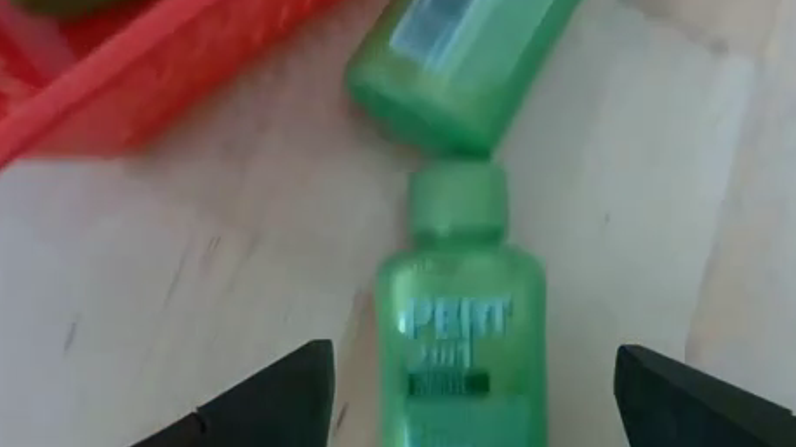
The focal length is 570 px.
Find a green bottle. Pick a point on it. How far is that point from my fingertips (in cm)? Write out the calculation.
Where the fingertips would meet: pixel (477, 366), depth ~ 11.0 cm
Green bottle: pixel (461, 287), depth ~ 12.3 cm
Forward = object depth - fingertip depth = 12.3 - 11.0 = 1.3 cm
Right of the fingertips ~ -0.2 cm
Down from the fingertips ~ -1.5 cm
Total distance = sqrt(forward**2 + right**2 + down**2) = sqrt(1.3**2 + (-0.2)**2 + (-1.5)**2) = 2.0 cm
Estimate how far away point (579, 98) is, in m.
0.160
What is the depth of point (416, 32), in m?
0.122
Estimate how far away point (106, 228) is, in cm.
13.4
